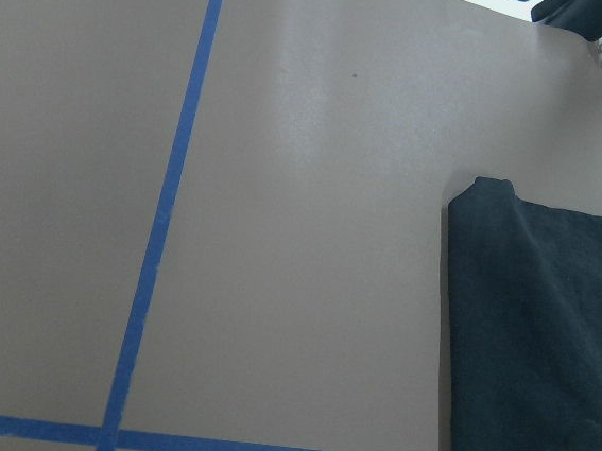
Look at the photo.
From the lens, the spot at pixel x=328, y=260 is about 0.348 m away.
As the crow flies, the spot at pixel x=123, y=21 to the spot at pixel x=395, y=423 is 0.340 m.
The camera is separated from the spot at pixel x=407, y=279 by 0.360 m.
